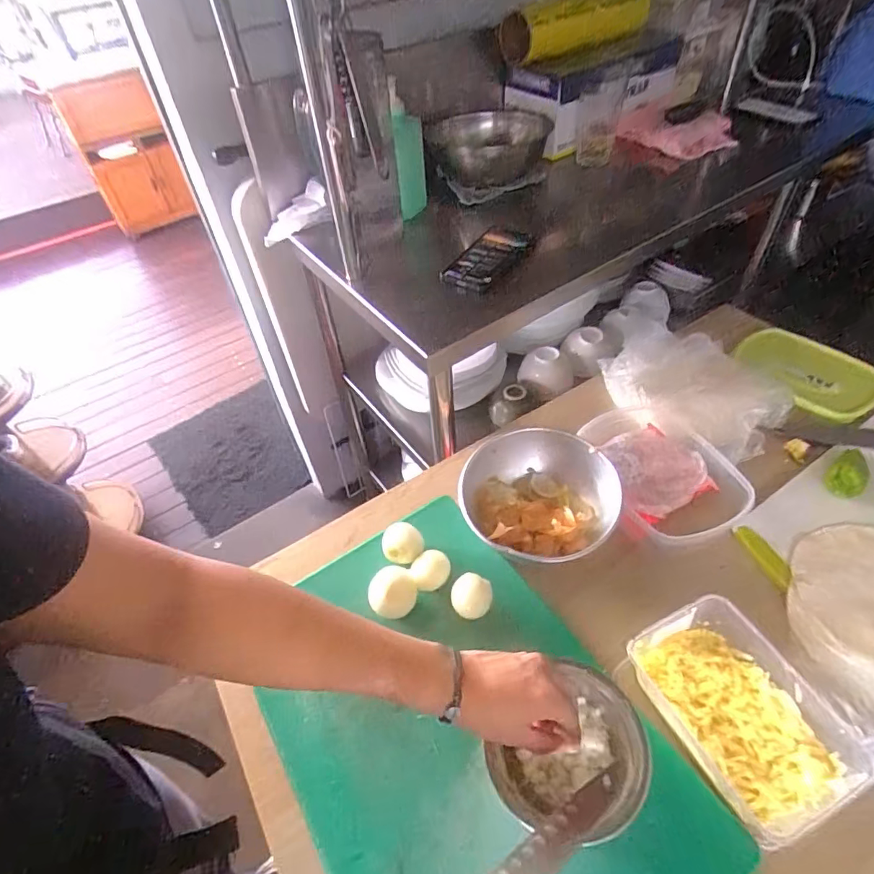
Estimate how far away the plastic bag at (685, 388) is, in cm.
74.7
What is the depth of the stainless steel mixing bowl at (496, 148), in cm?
98.9
